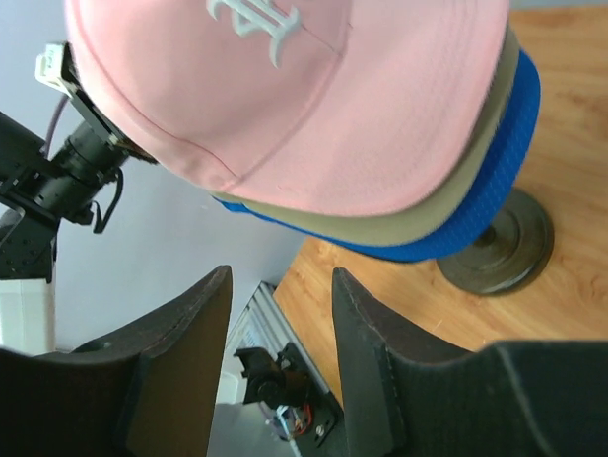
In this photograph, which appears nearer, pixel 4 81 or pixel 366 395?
pixel 366 395

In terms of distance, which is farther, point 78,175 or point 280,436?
point 280,436

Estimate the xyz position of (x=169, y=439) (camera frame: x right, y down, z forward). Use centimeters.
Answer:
(-2.7, 4.3, 7.7)

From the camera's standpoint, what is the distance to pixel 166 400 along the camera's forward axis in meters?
0.075

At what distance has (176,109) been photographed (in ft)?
0.646

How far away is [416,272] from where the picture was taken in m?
0.615

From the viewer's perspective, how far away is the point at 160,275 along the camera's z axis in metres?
0.840

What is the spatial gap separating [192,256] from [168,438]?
808 millimetres

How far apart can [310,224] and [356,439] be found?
0.165m

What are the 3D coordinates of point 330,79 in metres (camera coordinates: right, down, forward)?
(0.014, -0.077, 0.199)

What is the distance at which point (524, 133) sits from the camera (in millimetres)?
200

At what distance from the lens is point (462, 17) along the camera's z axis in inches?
7.09

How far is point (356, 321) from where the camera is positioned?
9.2 centimetres

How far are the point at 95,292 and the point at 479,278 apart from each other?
0.732m

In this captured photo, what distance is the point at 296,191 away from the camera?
0.745 feet

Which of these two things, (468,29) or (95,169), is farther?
(95,169)

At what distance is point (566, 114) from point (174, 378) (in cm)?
60.4
